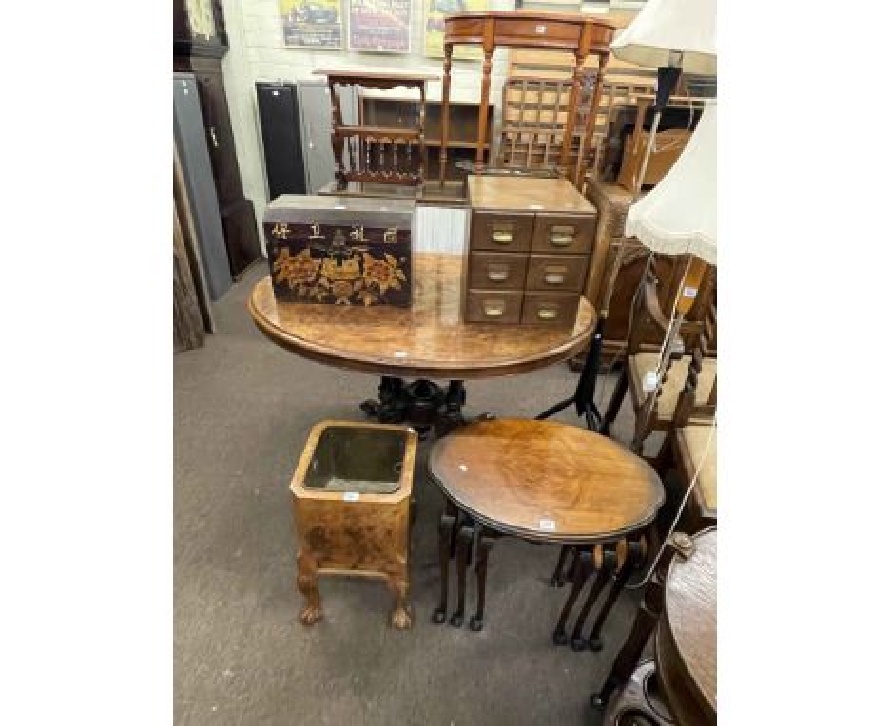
Prompt: Determine the physical width of the walnut plant holder. Reply in plain English.
Response: The span of the walnut plant holder from edge to edge is 0.34 m.

Prompt: real length of the oval walnut tilt-top table at [417, 344]? Reply in plain English.
Response: The span of the oval walnut tilt-top table at [417, 344] along its longest direction is 0.94 m.

Prompt: How long is the walnut plant holder in reality? Reply in plain English.
Response: The physical length of the walnut plant holder comes to roughly 0.59 m.

Prompt: How far is the wooden chair at [679, 375] from me, looking through this camera? Reply in plain English.
Response: The distance from the camera to the wooden chair at [679, 375] is 2.09 m.

Prompt: What's the distance between the walnut plant holder at [354, 510] and the oval walnut tilt-top table at [417, 344]? Reply in plain English.
Response: The walnut plant holder at [354, 510] and the oval walnut tilt-top table at [417, 344] are 0.49 m apart.

